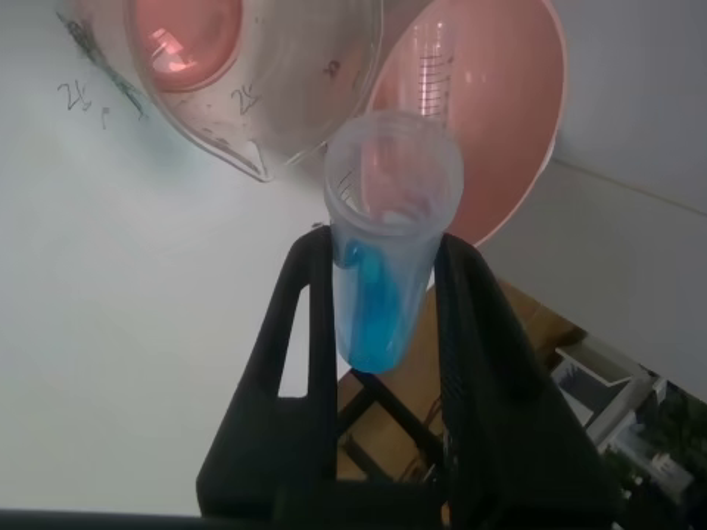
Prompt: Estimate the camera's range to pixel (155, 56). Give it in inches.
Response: ~8.4 inches

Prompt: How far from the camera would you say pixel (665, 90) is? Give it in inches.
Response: ~12.4 inches

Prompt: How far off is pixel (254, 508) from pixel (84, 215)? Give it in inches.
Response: ~8.2 inches

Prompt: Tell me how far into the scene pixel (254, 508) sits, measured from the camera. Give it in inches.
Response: ~2.6 inches

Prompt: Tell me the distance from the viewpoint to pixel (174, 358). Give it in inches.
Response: ~11.7 inches

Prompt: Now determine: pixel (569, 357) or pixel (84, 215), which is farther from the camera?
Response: Pixel (569, 357)

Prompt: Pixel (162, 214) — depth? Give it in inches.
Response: ~9.9 inches

